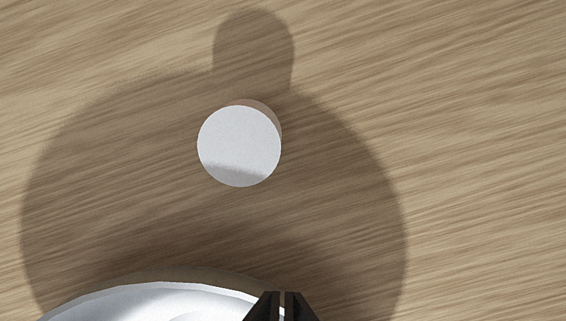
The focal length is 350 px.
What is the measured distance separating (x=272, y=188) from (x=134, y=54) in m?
0.099

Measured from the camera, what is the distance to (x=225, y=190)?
0.194 m

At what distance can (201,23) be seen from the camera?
0.170 m

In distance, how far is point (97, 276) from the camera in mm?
209

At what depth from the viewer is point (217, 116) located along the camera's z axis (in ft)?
0.504

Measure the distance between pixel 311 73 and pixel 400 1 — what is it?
0.176 feet

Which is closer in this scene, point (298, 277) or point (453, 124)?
point (453, 124)

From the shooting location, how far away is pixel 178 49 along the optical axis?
17.4cm

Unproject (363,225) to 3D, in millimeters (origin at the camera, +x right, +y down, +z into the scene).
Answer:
(46, 37, 199)

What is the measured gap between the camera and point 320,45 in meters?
0.173

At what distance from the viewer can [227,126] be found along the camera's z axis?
0.155 m

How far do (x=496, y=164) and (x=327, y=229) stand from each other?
9.8 centimetres

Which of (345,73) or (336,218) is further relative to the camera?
(336,218)

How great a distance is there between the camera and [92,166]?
191mm

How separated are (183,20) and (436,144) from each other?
0.474 ft

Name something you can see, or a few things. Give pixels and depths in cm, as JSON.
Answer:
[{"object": "cylinder", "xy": [240, 143], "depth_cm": 15.7}]

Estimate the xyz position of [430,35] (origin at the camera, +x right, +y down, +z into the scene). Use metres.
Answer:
(0.072, -0.061, 0.171)
